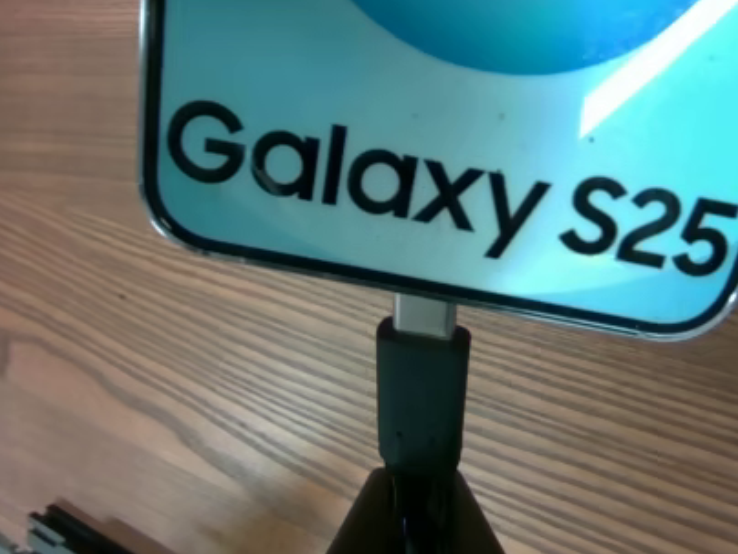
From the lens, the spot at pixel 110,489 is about 17.3 inches away.
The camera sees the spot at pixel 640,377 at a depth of 9.4 inches.
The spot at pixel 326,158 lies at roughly 2.5 inches from the camera.
